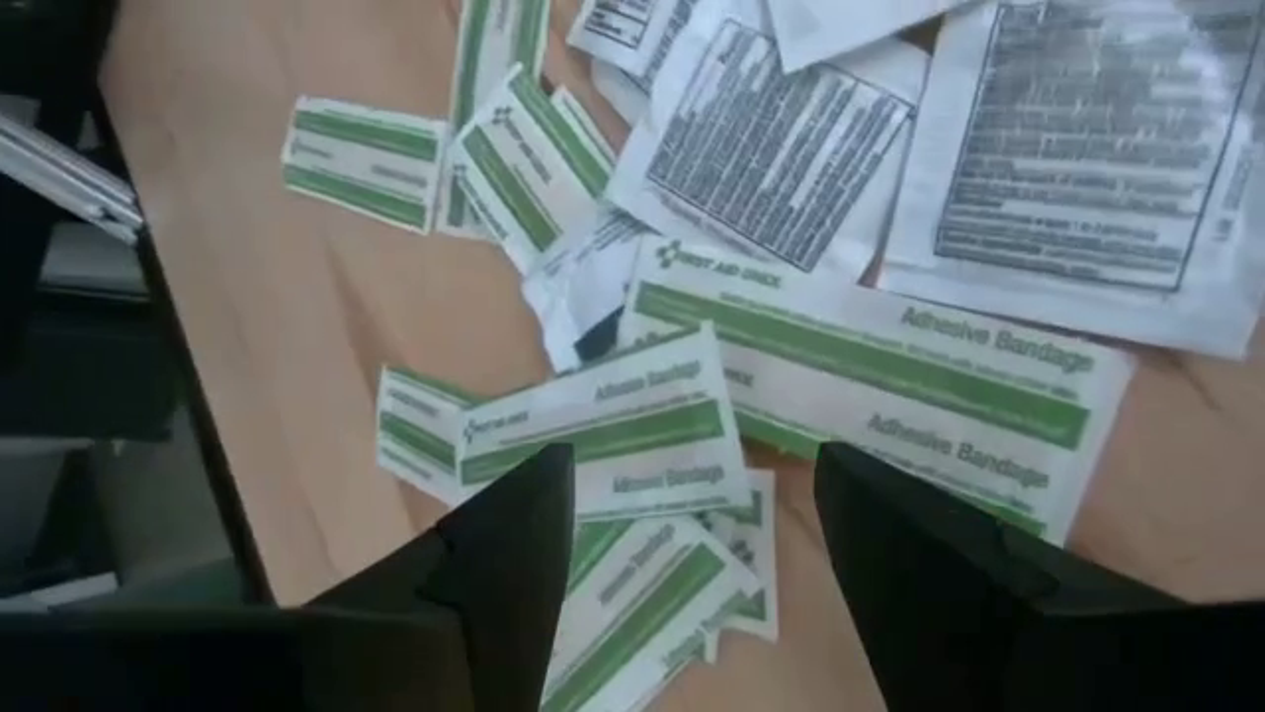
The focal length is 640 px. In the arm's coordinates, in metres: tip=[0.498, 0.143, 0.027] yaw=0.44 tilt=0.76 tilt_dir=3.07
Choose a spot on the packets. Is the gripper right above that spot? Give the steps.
Packets: pixel (591, 428)
Spot straight below the gripper: (773, 446)
Offset right in the image ≈ -0.044 m
Offset up in the image ≈ 0.001 m
Image right, in the arm's axes = (cos(yaw), sin(yaw)) = (cos(0.44), sin(0.44)) = (0.905, 0.426)
Image up, in the arm's axes = (-sin(yaw), cos(yaw)) = (-0.426, 0.905)
Move = offset right * image right + offset up * image up = -0.044 * (0.905, 0.426) + 0.001 * (-0.426, 0.905) = (-0.040, -0.018) m
Target = tip + move = (0.498, 0.143) + (-0.040, -0.018) = (0.458, 0.125) m
Distance to move = sqrt((-0.040)^2 + (-0.018)^2) = 0.044 m
Lined up (within 0.02 m)? 0.044 >= 0.02, so no
